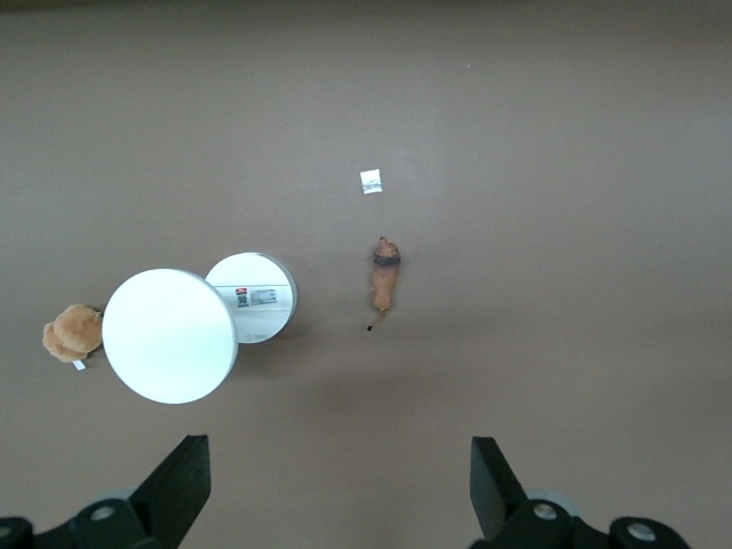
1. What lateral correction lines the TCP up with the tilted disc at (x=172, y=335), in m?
0.157 metres to the left.
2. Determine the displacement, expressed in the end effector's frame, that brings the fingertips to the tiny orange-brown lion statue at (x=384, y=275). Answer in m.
It's 0.028 metres to the right, 0.034 metres up and 0.386 metres forward.
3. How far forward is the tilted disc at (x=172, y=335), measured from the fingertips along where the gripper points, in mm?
Estimated 210 millimetres.
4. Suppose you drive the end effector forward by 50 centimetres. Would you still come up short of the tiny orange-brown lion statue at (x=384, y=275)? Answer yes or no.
no
